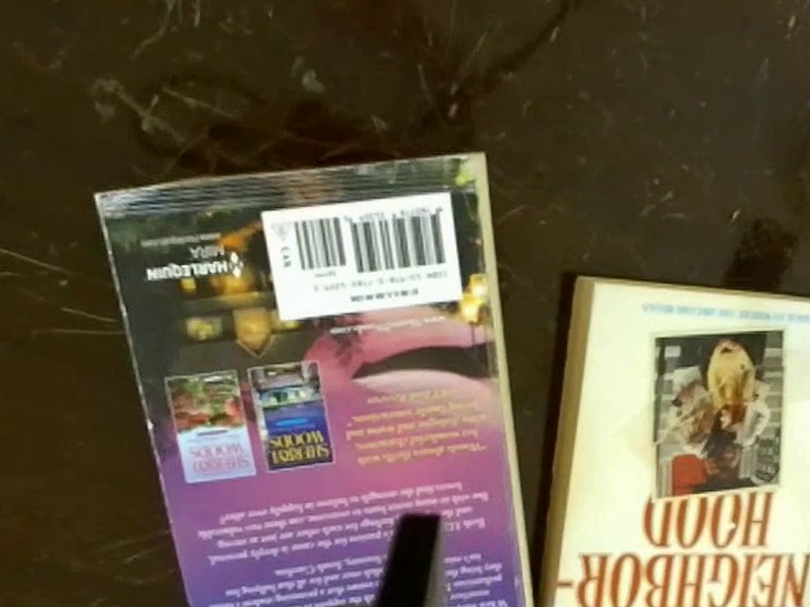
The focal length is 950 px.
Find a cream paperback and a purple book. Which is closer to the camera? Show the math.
Cream paperback: pixel (681, 511), depth ≈ 33.1 cm
Purple book: pixel (329, 475), depth ≈ 29.4 cm
Comparison: 29.4 < 33.1
Answer: purple book
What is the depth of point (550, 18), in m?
0.295
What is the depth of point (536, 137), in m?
0.303
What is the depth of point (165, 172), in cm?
28.2
